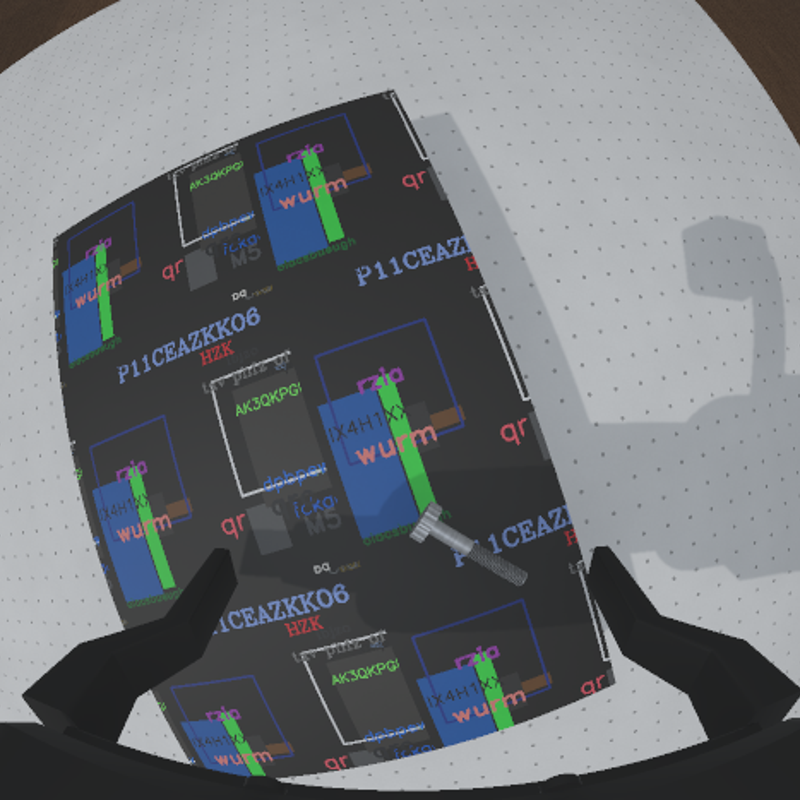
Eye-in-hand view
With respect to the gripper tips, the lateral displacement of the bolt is 1.2 cm to the right.
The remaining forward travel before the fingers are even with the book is 1.7 cm.
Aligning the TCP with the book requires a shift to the left.
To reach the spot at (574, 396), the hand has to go right.
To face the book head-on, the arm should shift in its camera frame up.
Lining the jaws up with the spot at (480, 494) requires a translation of 1.6 cm to the right and 1.5 cm up.
